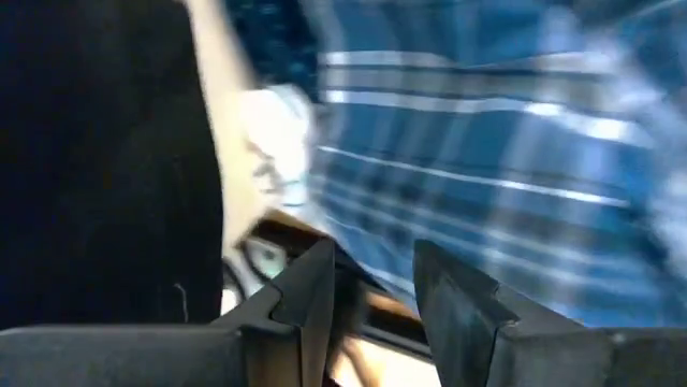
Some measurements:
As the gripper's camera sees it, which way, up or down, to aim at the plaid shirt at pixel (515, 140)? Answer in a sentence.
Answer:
Move up in the image.
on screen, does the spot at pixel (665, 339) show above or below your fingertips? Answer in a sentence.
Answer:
The spot at pixel (665, 339) appears below the fingertips in the picture.
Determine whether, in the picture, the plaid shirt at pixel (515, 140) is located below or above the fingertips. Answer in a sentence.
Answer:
The plaid shirt at pixel (515, 140) appears above the fingertips in the picture.
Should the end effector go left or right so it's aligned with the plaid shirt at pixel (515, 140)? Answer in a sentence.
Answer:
Pretty sure it's right.
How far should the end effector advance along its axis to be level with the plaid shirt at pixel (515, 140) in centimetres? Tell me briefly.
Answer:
2.0 cm or so.
